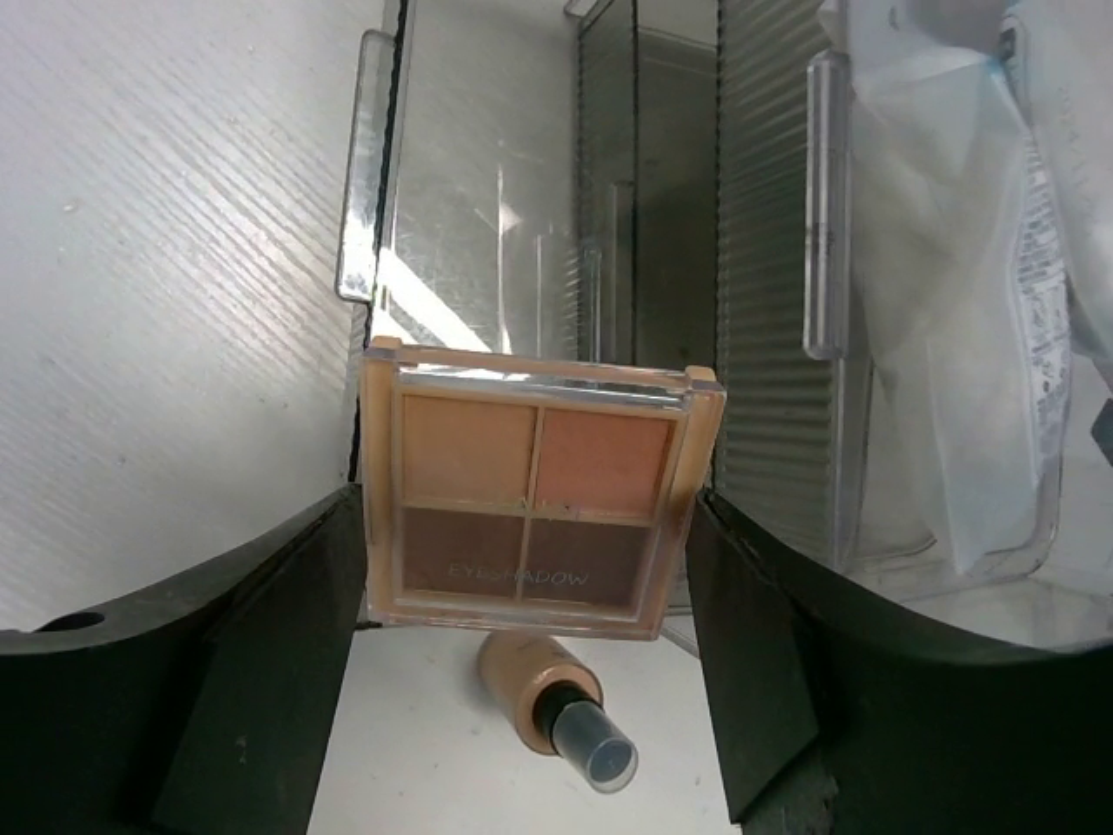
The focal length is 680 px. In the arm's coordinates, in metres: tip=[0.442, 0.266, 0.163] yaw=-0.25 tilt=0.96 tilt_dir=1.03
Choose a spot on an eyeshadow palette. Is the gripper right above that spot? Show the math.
Eyeshadow palette: at (531, 496)
Spot straight below the gripper: (528, 503)
Offset right in the image ≈ -0.003 m
Offset up in the image ≈ 0.002 m
Image right, in the arm's axes = (cos(yaw), sin(yaw)) = (cos(-0.25), sin(-0.25)) = (0.969, -0.247)
Image up, in the arm's axes = (-sin(yaw), cos(yaw)) = (0.247, 0.969)
Move = offset right * image right + offset up * image up = -0.003 * (0.969, -0.247) + 0.002 * (0.247, 0.969) = (-0.002, 0.003) m
Goal = tip + move = (0.442, 0.266) + (-0.002, 0.003) = (0.440, 0.269) m
Distance to move = sqrt((-0.002)^2 + 0.003^2) = 0.004 m
Lined up (within 0.02 m)? 0.004 < 0.02, so yes
